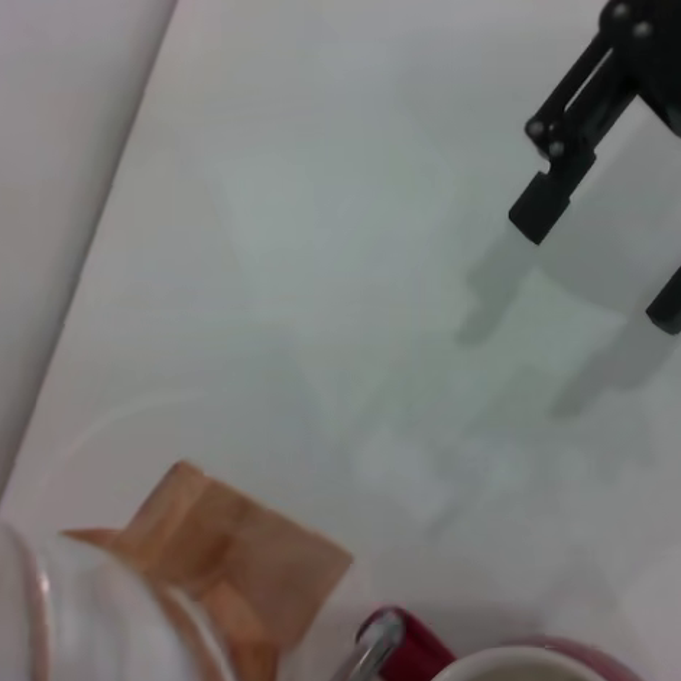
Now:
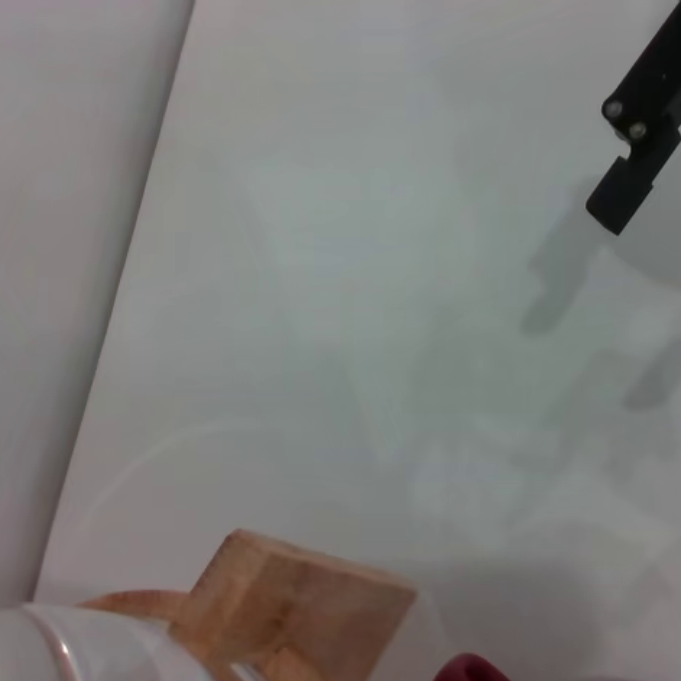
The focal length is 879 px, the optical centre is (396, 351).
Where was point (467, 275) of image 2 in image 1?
[412, 278]
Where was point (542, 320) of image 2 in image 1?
[478, 324]
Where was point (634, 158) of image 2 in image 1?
[553, 174]
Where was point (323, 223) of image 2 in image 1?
[282, 222]
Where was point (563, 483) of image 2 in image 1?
[484, 476]
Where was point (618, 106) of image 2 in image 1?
[539, 125]
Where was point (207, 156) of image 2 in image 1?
[177, 152]
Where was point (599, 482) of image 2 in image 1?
[517, 476]
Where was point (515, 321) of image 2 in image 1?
[453, 324]
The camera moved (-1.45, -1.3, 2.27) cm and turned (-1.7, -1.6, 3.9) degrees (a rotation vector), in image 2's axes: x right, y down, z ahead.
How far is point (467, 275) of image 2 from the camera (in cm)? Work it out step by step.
In image 1: (412, 278)
Lens distortion: small
With the camera's turn undone = (412, 278) rotated by (1.7, 1.6, -3.9) degrees = (431, 250)
Shift in x = 431 − 467 = -36 px
Pixels from centre = 431 − 396 = 35 px
Depth = (focal length × move right − pixels from centre × move ahead) ÷ shift = (879 × (-1.45) − 35 × 2.27) ÷ (-36) = (-1274.55 − 79.45) ÷ (-36) = -1354 ÷ (-36) = 37.6 cm
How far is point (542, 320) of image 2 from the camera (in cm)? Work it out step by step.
In image 1: (478, 324)
Lens distortion: small
With the camera's turn undone = (478, 324) rotated by (1.7, 1.6, -3.9) degrees = (500, 291)
Shift in x = 500 − 542 = -42 px
Pixels from centre = 500 − 396 = 104 px
Depth = (focal length × move right − pixels from centre × move ahead) ÷ shift = (879 × (-1.45) − 104 × 2.27) ÷ (-42) = (-1274.55 − 236.08) ÷ (-42) = -1510.63 ÷ (-42) = 36.0 cm
